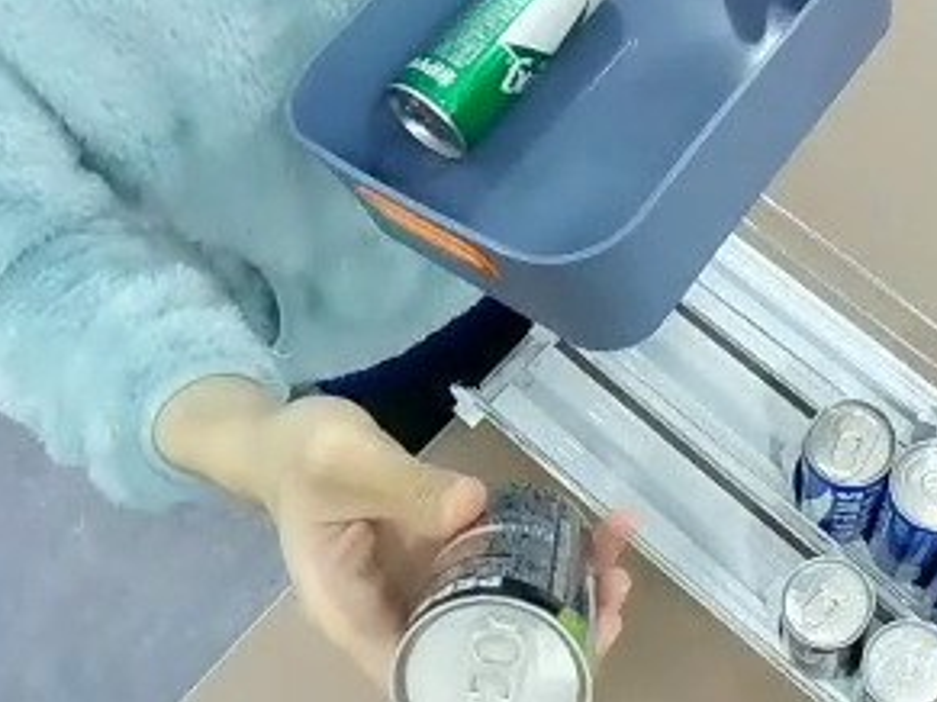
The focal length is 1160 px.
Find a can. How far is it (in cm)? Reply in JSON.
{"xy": [487, 59], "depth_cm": 55.1}
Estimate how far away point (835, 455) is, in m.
0.630
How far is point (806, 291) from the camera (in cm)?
81.3
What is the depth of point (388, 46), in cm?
55.5
